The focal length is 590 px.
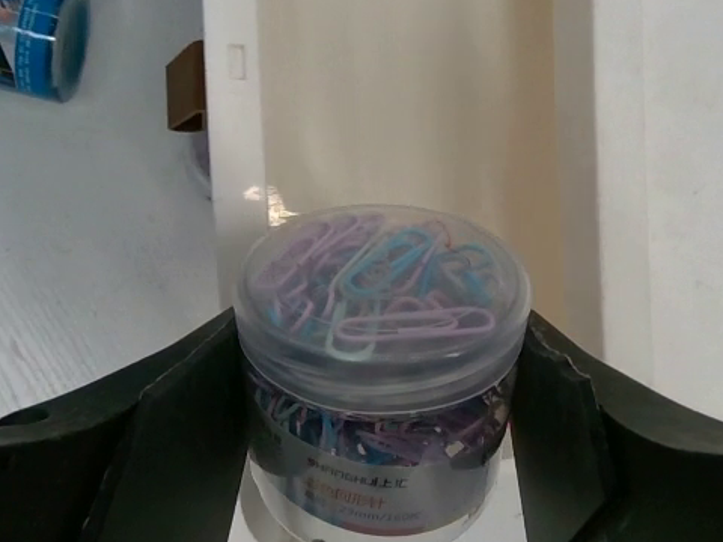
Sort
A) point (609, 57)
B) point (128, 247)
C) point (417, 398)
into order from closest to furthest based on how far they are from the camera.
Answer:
point (417, 398) < point (609, 57) < point (128, 247)

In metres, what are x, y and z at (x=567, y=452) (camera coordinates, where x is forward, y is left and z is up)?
(0.095, -0.034, -0.030)

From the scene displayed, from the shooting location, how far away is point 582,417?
0.085 metres

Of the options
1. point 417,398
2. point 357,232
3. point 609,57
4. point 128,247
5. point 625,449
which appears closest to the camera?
point 625,449

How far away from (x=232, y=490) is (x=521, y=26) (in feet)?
0.637

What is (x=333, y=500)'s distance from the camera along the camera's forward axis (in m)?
0.115

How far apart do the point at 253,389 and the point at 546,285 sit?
0.117 metres

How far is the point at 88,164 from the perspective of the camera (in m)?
0.350

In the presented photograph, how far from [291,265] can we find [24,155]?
28.3 centimetres

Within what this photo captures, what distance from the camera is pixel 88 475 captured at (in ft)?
0.239

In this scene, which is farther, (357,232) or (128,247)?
(128,247)

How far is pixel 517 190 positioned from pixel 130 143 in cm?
24.3

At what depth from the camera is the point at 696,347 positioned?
17.5 cm

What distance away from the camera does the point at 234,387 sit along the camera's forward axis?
127 millimetres

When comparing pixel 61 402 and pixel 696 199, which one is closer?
pixel 61 402

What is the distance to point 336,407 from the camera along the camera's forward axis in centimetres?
10.6

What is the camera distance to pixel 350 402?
4.11 inches

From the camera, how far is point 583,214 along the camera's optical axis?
0.170 metres

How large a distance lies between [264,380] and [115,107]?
0.294 meters

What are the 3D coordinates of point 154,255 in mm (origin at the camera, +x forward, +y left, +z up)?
(362, 123, 10)

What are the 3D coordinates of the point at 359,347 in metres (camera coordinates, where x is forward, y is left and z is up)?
(0.104, 0.000, -0.013)

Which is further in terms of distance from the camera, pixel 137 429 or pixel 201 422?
pixel 201 422

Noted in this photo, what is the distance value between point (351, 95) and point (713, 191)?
126 millimetres
